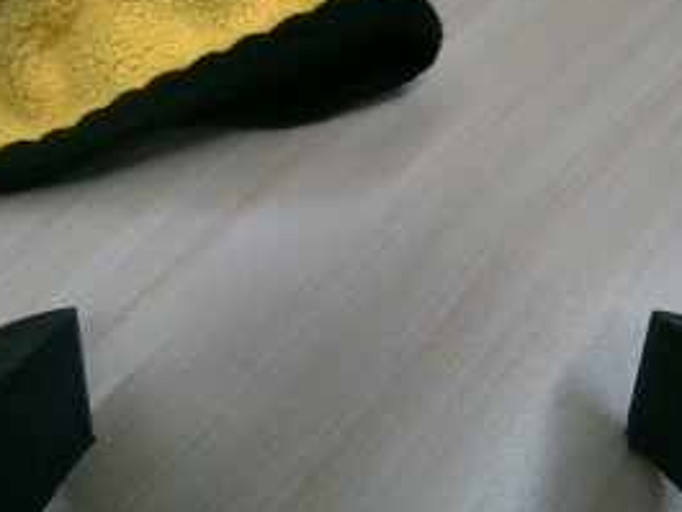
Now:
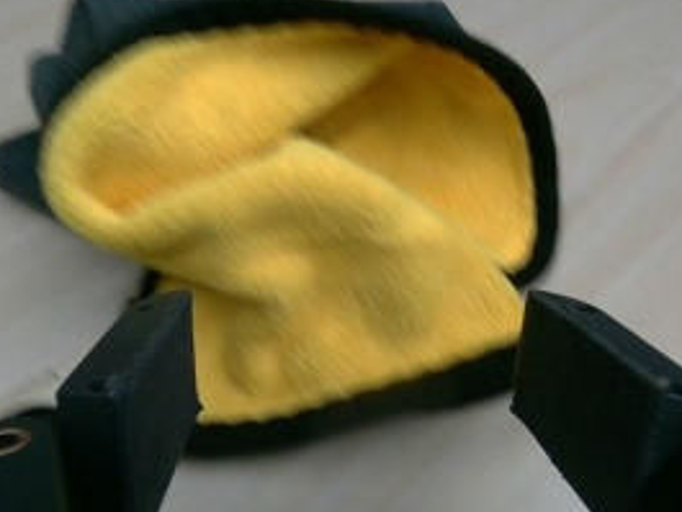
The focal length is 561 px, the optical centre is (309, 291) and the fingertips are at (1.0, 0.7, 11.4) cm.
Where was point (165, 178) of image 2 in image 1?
out of view
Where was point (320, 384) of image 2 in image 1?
[115, 84]
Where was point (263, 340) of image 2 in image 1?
[39, 42]
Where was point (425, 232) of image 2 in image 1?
out of view
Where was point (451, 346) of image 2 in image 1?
[284, 5]
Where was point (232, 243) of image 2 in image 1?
out of view
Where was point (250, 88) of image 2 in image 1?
out of view
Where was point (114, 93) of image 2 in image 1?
out of view
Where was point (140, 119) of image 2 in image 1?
out of view
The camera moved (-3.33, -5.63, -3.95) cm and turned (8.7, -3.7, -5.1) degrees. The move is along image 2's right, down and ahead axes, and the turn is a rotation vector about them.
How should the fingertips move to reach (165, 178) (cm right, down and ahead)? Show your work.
Same point in image 1: out of view, so can't triangulate
Depth ~ 16.4 cm
Right of the camera = (x - centre x) * depth / focal length = (165 - 309) * 16.4 / 561 = -4.2 cm
Down from the camera = (y - centre y) * depth / focal length = (178 - 291) * 16.4 / 561 = -3.3 cm
From the fingertips = (right, down, depth) - fingertips = (-4.2, -3.3, 16.4) - (1.0, 0.7, 11.4) = (-5.2, -4.0, 5.0) cm
Between the fingers? no
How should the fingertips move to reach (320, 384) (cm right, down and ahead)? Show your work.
Same point in image 1: (115, 84)
Lens distortion: small
With the camera's turn undone = (115, 84) rotated by (-8.7, 3.7, 5.1) degrees = (176, 166)
Parallax in y = 166 - 384 = -218 px
Pixels from centre = 166 - 291 = -125 px
Depth = (focal length * move down - pixels from centre * move ahead) / parallax = (561 * (-5.63) - (-125) * (-3.95)) / (-218) = (-3158.43 - 493.75) / (-218) = -3652.18 / (-218) = 16.8 cm
Right of the camera = (x - centre x) * depth / focal length = (320 - 309) * 16.8 / 561 = 0.3 cm
Down from the camera = (y - centre y) * depth / focal length = (384 - 291) * 16.8 / 561 = 2.8 cm
From the fingertips = (right, down, depth) - fingertips = (0.3, 2.8, 16.8) - (1.0, 0.7, 11.4) = (-0.7, 2.1, 5.4) cm
Between the fingers? no
